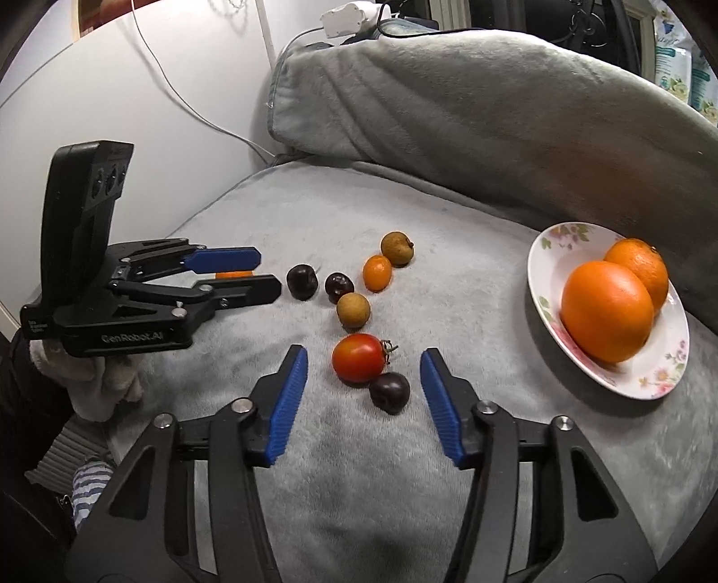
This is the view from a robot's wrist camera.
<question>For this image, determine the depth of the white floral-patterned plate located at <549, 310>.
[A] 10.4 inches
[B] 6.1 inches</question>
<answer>B</answer>
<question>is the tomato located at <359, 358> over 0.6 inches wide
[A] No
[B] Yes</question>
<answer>B</answer>
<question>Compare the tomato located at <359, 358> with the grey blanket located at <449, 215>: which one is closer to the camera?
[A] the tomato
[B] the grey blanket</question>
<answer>A</answer>
